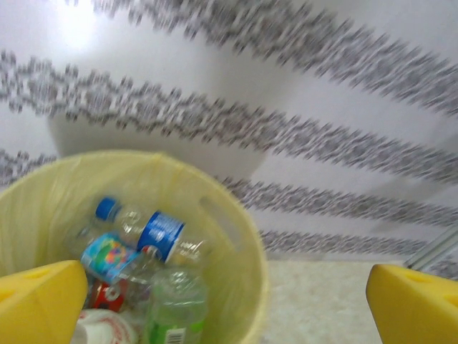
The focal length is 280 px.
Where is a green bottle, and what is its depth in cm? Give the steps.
Position in the image: (177, 312)
Edge pixels: (150, 303), (206, 313)
Apparent size = √((206 − 150)² + (313 − 303)²) = 57 px
Real size ≈ 5.6 cm
Depth = focal length × real size ÷ apparent size = 280 × 5.6 ÷ 57 = 27.5 cm
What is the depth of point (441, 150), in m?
0.527
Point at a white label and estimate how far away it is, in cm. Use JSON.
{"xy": [177, 333], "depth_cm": 26.8}
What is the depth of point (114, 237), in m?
0.353
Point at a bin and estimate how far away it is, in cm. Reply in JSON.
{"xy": [48, 202], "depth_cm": 31.3}
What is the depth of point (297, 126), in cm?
42.9
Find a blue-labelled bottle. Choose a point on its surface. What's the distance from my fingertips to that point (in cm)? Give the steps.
Where the fingertips would meet: at (226, 277), depth ≈ 9.4 cm
Blue-labelled bottle: at (159, 234), depth ≈ 34.7 cm
Ahead = object depth − fingertip depth = 34.7 − 9.4 = 25.3 cm
Right of the fingertips ≈ -8.0 cm
Down from the fingertips ≈ 4.0 cm
Distance = √(ahead² + right² + down²) = √(25.3² + (-8.0)² + 4.0²) = 26.8 cm
